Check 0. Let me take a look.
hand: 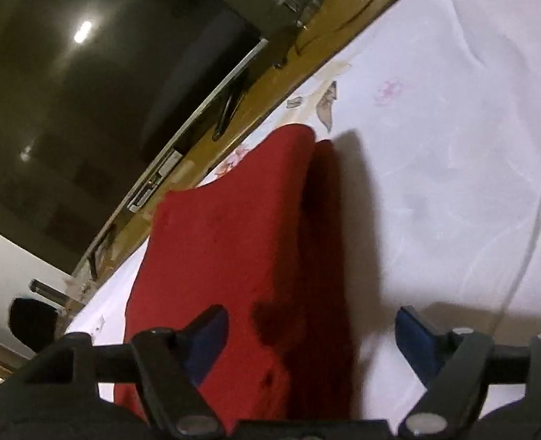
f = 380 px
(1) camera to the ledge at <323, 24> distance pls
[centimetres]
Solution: 70.8 centimeters
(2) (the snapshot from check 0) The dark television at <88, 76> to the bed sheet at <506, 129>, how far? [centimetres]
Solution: 90.6 centimeters
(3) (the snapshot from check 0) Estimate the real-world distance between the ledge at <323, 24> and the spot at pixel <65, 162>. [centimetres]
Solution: 78.0 centimeters
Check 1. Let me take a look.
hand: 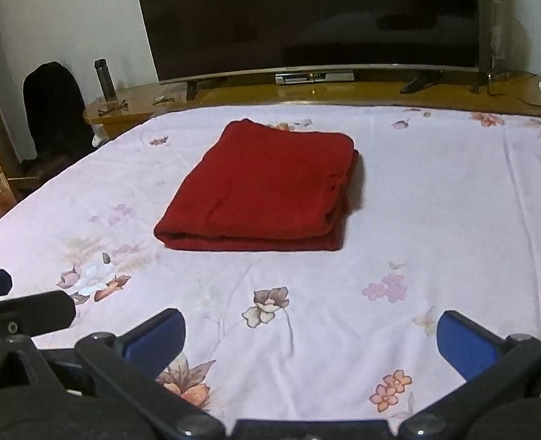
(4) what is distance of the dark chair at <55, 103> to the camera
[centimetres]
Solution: 201.3 centimeters
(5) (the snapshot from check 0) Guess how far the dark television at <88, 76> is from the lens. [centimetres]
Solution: 81.5 centimeters
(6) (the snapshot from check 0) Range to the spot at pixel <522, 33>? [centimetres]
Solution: 17.9 centimeters
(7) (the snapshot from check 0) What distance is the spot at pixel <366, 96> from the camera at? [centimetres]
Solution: 27.8 centimeters
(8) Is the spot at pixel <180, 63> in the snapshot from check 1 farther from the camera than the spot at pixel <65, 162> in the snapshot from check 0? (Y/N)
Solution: Y
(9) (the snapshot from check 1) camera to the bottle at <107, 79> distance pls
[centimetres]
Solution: 168.4 centimeters
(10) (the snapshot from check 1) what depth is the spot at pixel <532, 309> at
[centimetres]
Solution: 27.4 centimeters
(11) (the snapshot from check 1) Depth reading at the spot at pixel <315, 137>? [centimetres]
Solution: 54.3 centimeters
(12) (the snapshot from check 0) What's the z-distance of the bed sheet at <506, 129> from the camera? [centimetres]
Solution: 16.2 centimeters
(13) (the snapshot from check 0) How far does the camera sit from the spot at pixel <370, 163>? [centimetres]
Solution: 23.5 centimeters
